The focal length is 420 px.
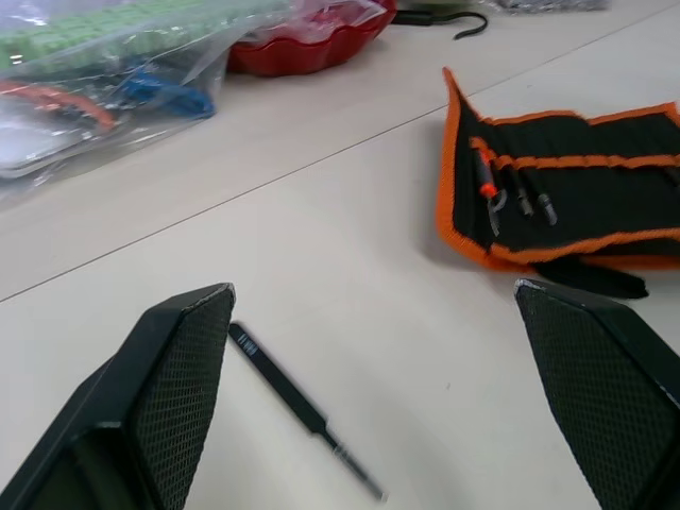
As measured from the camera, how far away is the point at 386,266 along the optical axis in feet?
0.79

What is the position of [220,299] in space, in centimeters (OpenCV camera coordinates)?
(-2.7, 1.0, 9.5)

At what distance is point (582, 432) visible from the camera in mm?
76

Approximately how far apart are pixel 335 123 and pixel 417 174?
0.325ft

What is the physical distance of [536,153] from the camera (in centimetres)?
30.1

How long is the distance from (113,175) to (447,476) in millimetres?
307

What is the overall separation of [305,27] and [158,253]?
0.28 metres

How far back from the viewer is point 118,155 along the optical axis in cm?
33.7

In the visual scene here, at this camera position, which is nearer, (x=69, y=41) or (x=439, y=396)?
(x=439, y=396)

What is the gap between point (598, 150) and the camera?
29.9 cm

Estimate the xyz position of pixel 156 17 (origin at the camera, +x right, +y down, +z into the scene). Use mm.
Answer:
(-155, -200, 354)

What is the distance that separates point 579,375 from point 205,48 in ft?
1.28

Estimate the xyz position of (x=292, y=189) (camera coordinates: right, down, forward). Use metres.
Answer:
(-0.032, -0.044, 0.296)

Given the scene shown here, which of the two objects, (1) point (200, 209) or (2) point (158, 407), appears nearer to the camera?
(2) point (158, 407)

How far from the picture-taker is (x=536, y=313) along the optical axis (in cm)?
9.3

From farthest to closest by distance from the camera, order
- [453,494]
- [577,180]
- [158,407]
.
[577,180]
[453,494]
[158,407]

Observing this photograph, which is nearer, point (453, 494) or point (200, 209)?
point (453, 494)

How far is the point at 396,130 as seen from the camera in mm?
344

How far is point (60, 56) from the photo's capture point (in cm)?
31.3

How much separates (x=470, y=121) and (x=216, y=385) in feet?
0.85

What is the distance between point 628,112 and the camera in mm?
334

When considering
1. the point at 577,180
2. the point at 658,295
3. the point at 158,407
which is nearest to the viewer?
the point at 158,407
